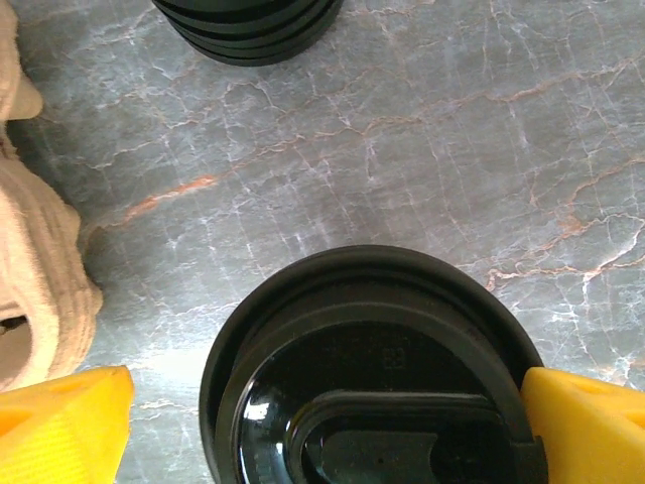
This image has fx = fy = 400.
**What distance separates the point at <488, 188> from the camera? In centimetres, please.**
20.0 cm

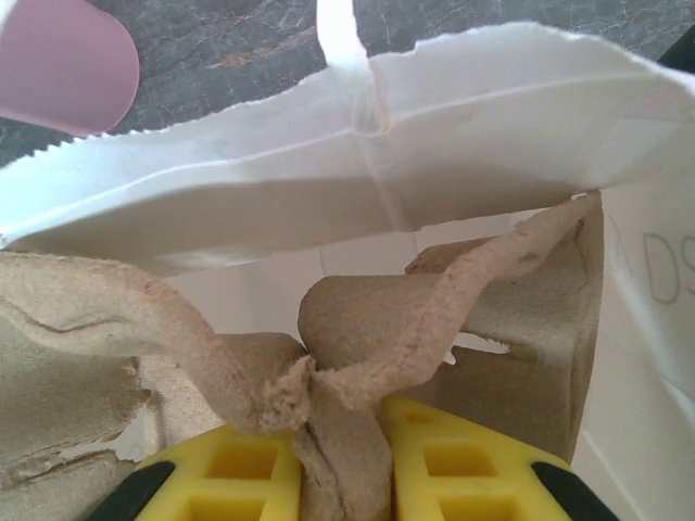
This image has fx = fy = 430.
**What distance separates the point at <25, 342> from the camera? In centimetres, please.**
9.4 cm

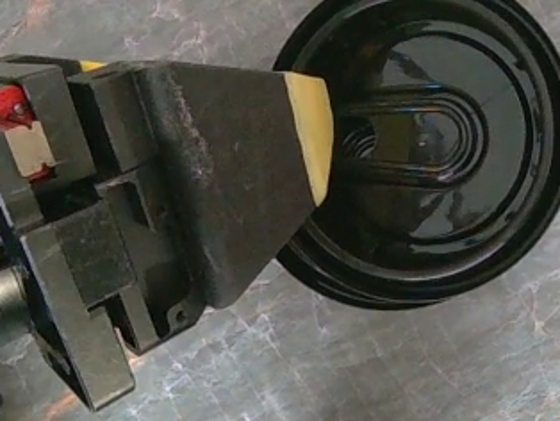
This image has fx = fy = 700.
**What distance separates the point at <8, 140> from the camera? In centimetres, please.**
13.8 cm

